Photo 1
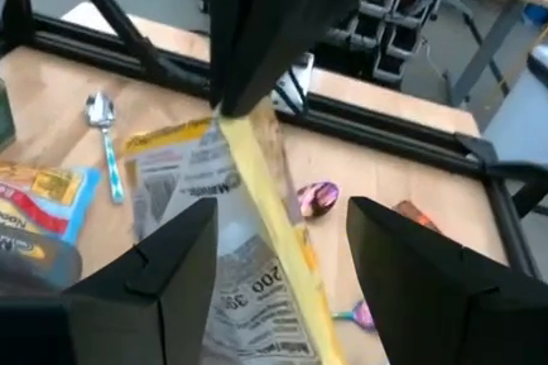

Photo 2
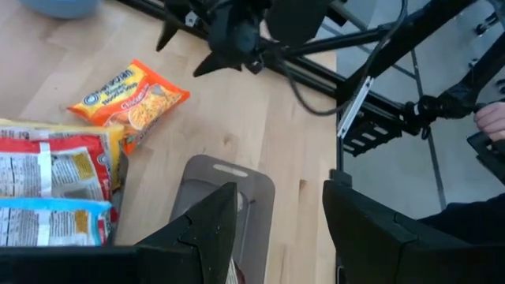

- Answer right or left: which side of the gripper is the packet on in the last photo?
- Left
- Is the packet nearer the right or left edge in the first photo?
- Left
